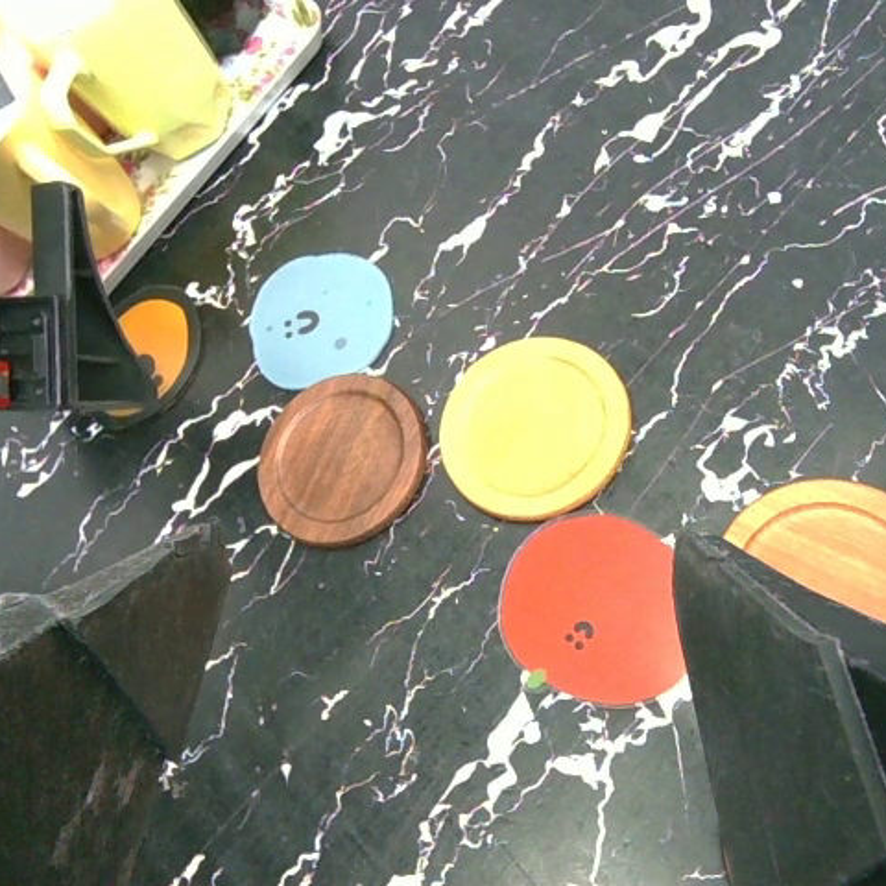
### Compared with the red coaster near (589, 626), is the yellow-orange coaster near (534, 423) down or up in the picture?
up

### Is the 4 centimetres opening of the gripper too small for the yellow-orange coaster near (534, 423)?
Yes.

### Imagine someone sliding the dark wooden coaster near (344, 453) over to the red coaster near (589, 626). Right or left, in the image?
right

